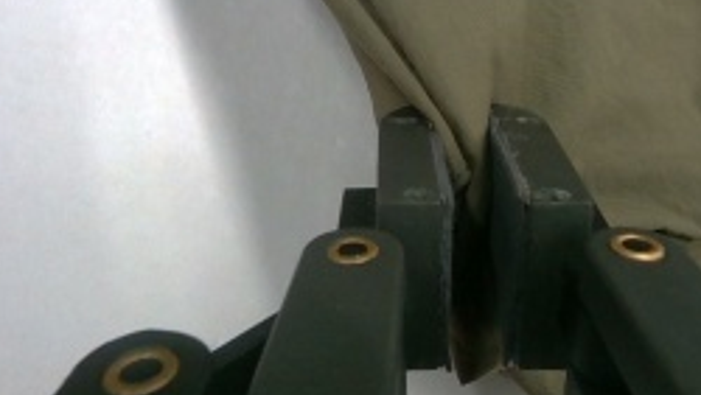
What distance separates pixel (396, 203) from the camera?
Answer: It's about 7.7 centimeters away.
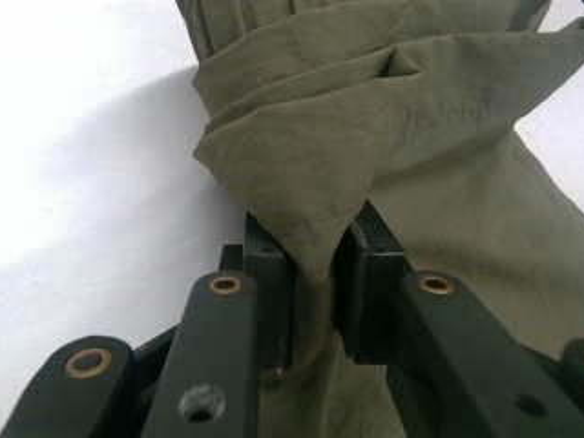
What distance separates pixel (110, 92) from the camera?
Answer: It's about 12.0 centimeters away.
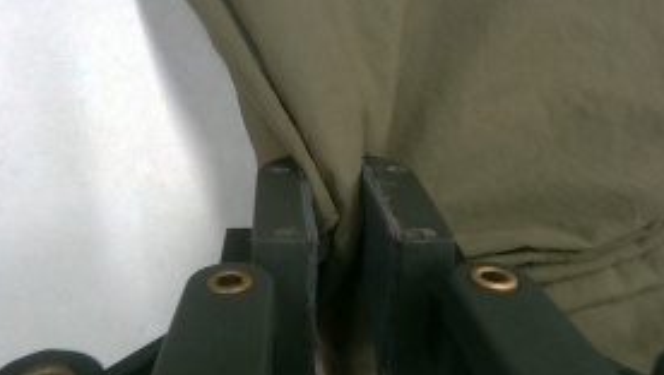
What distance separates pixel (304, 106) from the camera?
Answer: It's about 9.3 centimeters away.
